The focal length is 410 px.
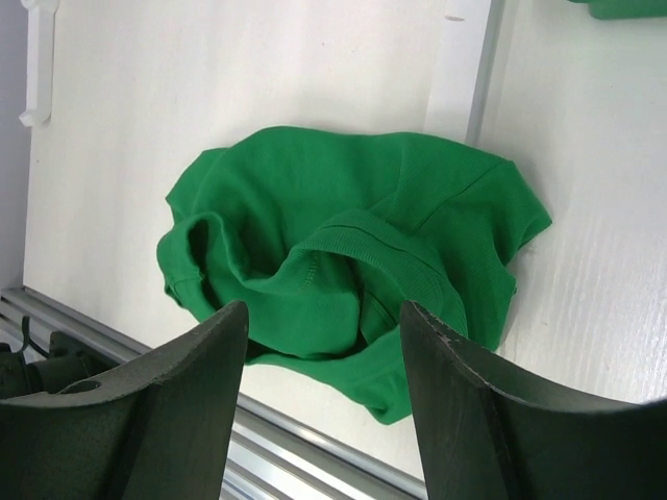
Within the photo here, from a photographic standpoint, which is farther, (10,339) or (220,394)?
(10,339)

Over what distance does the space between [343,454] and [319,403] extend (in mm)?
43

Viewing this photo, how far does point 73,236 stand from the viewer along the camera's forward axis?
55.7cm

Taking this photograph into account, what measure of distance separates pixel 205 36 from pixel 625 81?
1.188 ft

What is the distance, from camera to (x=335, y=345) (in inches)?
11.39

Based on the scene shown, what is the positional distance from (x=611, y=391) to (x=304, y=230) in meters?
0.22

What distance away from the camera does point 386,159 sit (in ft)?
0.88

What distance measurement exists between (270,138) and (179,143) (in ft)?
0.55

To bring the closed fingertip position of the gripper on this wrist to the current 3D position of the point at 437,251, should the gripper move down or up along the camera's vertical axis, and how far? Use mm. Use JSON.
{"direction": "up", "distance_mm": 21}

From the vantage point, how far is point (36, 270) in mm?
622

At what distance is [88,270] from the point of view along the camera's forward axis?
21.07 inches

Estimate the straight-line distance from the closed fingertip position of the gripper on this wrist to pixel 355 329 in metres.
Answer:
0.14

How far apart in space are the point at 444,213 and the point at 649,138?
11.3 cm

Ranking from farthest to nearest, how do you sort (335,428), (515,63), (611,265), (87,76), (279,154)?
(87,76), (335,428), (279,154), (515,63), (611,265)

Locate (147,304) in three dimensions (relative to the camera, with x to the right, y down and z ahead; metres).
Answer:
(-0.212, 0.058, 0.463)

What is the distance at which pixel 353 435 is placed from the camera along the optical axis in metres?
0.32

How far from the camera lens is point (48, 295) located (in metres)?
0.60

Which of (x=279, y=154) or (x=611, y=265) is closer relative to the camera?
(x=611, y=265)

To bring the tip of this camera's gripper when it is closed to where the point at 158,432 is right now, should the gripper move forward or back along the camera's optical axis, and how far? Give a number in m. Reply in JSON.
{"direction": "back", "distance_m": 0.078}

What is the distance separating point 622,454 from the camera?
0.04m

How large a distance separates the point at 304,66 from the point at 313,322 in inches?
8.29

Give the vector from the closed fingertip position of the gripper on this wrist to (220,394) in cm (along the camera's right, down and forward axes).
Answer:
(-2.7, 1.8, -4.0)

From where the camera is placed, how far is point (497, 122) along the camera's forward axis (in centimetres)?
25.6

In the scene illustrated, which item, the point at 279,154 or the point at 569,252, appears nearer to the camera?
the point at 569,252

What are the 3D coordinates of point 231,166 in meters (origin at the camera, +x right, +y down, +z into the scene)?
(-0.077, -0.066, 0.310)

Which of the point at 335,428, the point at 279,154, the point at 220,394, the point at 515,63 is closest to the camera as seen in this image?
the point at 220,394

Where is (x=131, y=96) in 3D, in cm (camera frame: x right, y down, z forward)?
(-23.7, -18.5, 47.6)
